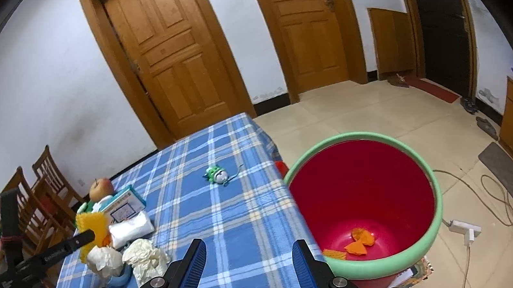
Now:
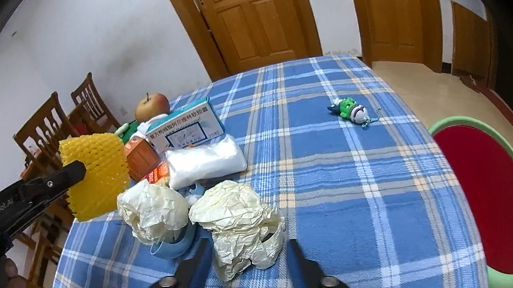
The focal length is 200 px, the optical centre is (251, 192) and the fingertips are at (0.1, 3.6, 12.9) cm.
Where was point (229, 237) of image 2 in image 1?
[137, 266]
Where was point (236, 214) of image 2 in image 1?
[137, 254]
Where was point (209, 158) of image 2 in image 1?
[131, 228]
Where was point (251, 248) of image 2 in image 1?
[149, 271]
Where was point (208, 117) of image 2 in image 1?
[133, 199]
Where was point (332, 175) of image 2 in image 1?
[197, 224]
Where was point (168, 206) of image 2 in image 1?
[107, 256]
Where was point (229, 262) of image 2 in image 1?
[140, 279]
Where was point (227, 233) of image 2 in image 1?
[136, 264]
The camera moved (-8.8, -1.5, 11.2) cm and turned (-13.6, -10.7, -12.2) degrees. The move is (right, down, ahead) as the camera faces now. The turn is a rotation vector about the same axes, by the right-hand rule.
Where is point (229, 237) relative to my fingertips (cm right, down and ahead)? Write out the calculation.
Same point in image 1: (137, 266)
Lens distortion: too large to triangulate
Depth ≈ 11.3 cm
Right of the camera = (x - centre x) × depth / focal length = (229 - 251) × 11.3 / 200 = -1.2 cm
Down from the camera = (y - centre y) × depth / focal length = (237 - 192) × 11.3 / 200 = 2.5 cm
From the fingertips = (right, down, depth) - fingertips = (-1.2, 2.5, 11.3) - (0.1, 3.6, 12.9) = (-1.3, -1.1, -1.6) cm
Between the fingers? maybe
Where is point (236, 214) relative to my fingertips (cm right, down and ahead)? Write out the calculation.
Same point in image 1: (137, 254)
Lens distortion: too large to triangulate
Depth ≈ 11.4 cm
Right of the camera = (x - centre x) × depth / focal length = (236 - 251) × 11.4 / 200 = -0.9 cm
Down from the camera = (y - centre y) × depth / focal length = (214 - 192) × 11.4 / 200 = 1.3 cm
From the fingertips = (right, down, depth) - fingertips = (-0.9, 1.3, 11.4) - (0.1, 3.6, 12.9) = (-1.0, -2.3, -1.5) cm
Between the fingers? no
